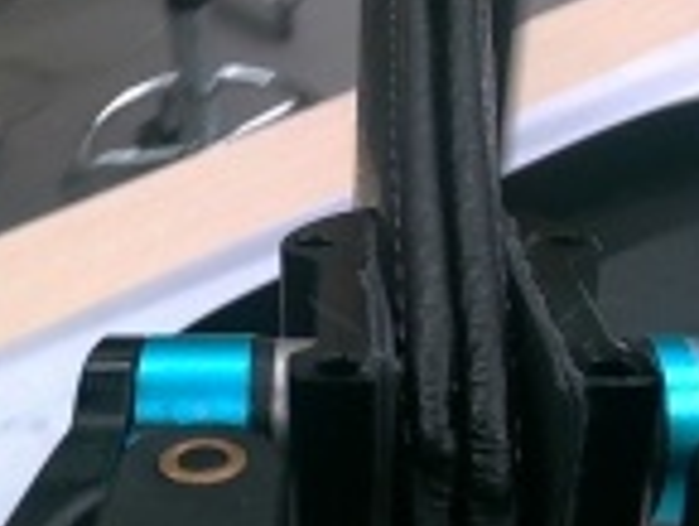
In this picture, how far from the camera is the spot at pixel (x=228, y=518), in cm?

That's 6.8 centimeters.

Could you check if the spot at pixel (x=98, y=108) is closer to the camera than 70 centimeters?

No.

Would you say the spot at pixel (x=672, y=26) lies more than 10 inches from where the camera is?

Yes.

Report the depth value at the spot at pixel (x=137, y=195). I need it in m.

0.385 meters from the camera.

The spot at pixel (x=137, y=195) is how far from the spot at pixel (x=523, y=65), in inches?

Looks like 6.8 inches.

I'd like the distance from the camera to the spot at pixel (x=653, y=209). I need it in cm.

33.6 centimeters or so.

